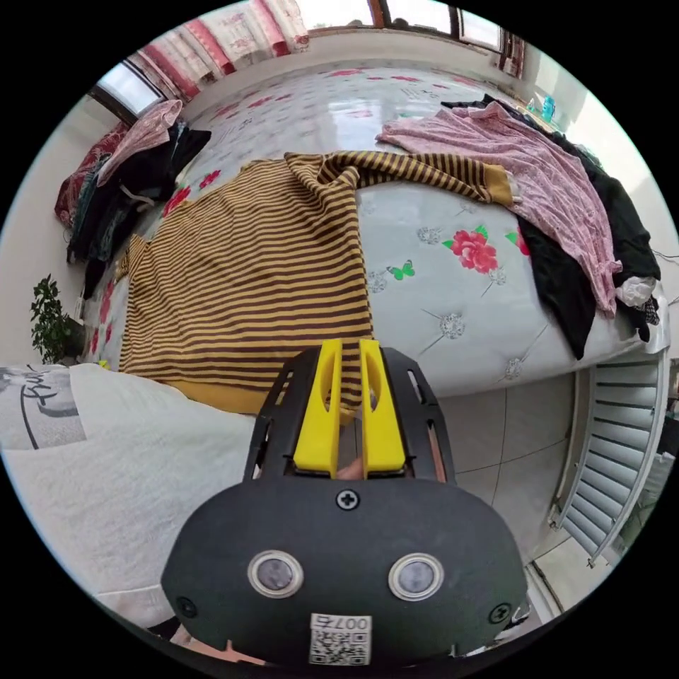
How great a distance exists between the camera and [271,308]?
1.087ft

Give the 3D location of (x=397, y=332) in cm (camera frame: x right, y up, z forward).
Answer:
(9.3, 2.0, 29.5)

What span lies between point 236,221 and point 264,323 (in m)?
0.281

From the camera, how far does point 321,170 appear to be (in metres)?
0.320

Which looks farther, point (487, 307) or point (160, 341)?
point (160, 341)

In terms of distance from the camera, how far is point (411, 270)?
1.001 feet

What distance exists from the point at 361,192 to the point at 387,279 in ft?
0.694

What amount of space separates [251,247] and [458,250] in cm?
40.3

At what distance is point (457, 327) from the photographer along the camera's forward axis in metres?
0.279

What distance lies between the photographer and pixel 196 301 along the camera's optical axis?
37.8cm

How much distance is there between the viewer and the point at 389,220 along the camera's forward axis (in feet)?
1.060

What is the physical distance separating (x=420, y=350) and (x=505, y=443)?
147.8 centimetres

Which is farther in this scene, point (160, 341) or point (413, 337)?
point (160, 341)

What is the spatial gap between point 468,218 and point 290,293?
383 millimetres

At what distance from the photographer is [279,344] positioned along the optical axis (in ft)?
1.025

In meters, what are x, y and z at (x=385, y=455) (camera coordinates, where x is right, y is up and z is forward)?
(0.016, -0.037, 0.061)

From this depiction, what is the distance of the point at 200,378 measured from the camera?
34.3 centimetres

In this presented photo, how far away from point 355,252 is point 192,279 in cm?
39.3

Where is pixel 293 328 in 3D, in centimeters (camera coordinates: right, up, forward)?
(-7.1, 2.8, 31.4)

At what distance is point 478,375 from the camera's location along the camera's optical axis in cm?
27.8
